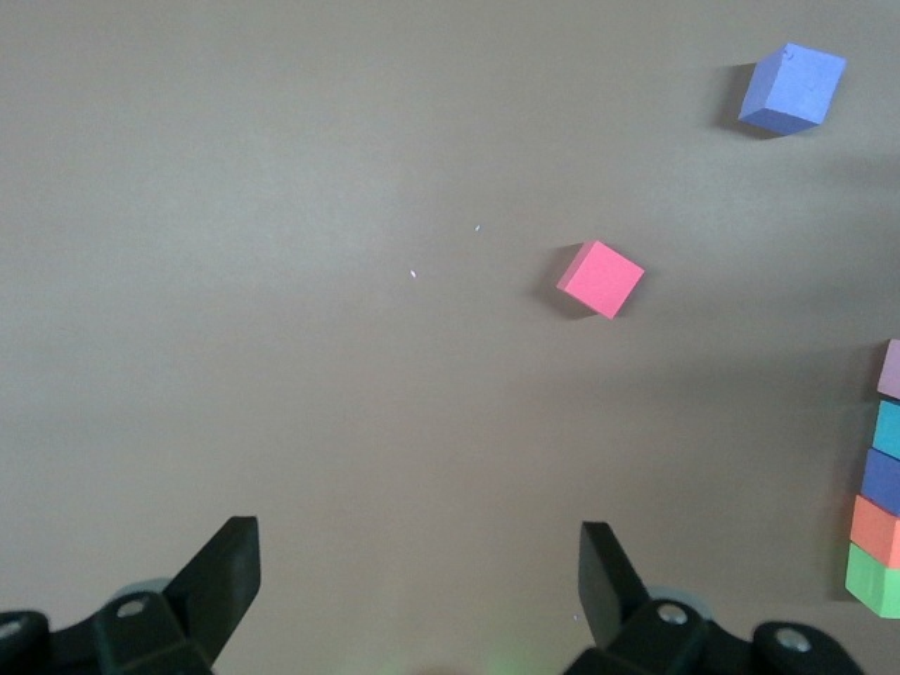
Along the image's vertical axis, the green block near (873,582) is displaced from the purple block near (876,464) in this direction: down.
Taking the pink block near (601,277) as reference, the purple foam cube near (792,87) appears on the right side in the photo.
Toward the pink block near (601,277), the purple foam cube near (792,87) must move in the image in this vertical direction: down.
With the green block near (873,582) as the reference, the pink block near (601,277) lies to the left in the picture.
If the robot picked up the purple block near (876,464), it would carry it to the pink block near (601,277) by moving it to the left in the frame.
